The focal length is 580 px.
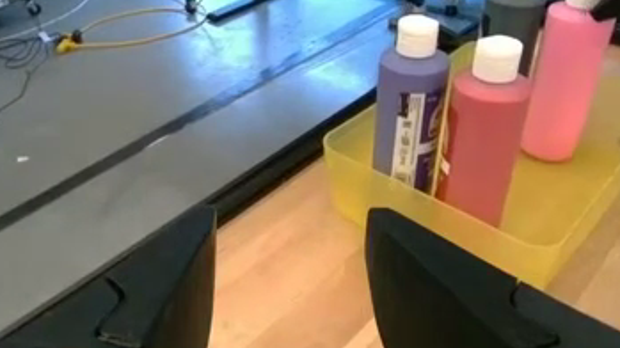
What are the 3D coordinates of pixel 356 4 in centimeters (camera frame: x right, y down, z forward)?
(24.1, -91.7, 309.7)

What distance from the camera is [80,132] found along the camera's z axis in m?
2.114

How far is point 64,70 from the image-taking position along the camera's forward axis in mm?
2525

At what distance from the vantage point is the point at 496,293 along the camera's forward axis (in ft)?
0.247

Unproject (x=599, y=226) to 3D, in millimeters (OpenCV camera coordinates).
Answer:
(224, 40, 484)

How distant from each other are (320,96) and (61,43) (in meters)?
1.389

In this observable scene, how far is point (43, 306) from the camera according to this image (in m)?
0.396

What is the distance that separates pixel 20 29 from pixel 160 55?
0.932 meters

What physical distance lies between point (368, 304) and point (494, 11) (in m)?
0.278

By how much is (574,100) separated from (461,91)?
17.7cm

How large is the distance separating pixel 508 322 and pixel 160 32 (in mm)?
2978

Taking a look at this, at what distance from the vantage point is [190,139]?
2083 millimetres

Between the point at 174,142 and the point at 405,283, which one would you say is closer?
the point at 405,283

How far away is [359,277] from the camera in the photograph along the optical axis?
17.24 inches

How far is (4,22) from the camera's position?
2.998 metres

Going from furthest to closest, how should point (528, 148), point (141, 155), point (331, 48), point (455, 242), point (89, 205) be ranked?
1. point (331, 48)
2. point (141, 155)
3. point (89, 205)
4. point (528, 148)
5. point (455, 242)

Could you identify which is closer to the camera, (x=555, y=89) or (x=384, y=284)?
(x=384, y=284)

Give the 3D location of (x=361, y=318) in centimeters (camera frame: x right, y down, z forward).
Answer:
(3.3, 9.8, 40.9)

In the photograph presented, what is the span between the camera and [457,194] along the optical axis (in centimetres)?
42.5

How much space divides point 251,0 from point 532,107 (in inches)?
109.53

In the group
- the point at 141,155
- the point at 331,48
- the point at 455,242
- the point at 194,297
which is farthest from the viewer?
the point at 331,48

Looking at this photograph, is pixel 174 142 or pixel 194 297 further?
pixel 174 142

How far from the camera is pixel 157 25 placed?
2926 mm
